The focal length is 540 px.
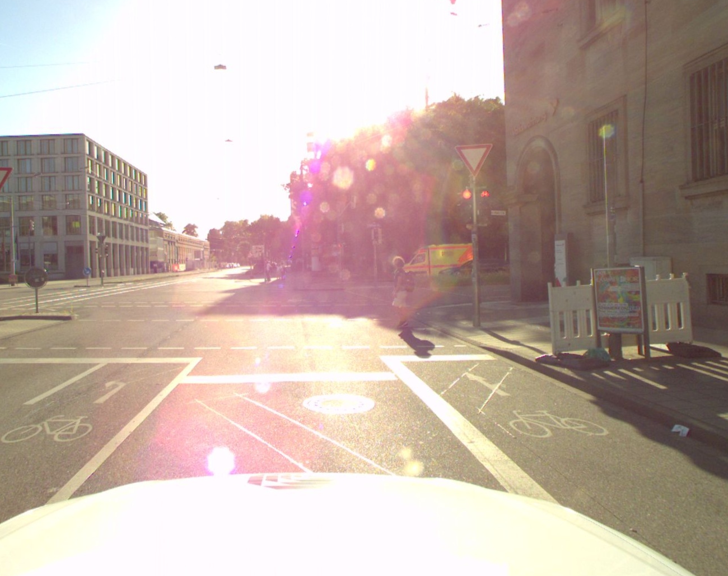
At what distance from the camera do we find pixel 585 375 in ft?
23.7

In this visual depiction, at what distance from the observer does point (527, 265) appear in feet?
60.8

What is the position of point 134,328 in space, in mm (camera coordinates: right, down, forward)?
(-5892, 1017, 13091)

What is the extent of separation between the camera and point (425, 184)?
47.3 meters

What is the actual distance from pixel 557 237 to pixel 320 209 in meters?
36.4

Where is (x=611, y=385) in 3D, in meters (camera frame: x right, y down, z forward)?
(2.71, 1.07, 6.69)

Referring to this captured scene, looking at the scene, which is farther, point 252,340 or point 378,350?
point 252,340

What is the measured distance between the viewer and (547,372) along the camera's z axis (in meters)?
7.86

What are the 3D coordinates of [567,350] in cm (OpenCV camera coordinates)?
(277, 85, 823)

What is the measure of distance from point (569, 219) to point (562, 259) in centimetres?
116

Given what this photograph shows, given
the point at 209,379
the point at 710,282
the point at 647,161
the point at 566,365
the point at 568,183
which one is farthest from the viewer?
the point at 568,183

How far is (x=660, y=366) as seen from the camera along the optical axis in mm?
7465

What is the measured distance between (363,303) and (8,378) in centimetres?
1495

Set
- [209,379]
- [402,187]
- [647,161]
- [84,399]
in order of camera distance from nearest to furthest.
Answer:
[84,399] → [209,379] → [647,161] → [402,187]

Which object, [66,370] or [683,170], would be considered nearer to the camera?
[66,370]

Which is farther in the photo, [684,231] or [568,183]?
[568,183]

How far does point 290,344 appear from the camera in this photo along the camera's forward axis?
10.7 meters

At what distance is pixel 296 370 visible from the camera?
26.3ft

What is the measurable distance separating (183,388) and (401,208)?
4168cm

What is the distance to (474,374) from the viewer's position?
7.95 m

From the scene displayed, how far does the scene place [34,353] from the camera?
9341mm

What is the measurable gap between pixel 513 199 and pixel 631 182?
5.95 metres

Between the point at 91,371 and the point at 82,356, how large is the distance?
1554 millimetres
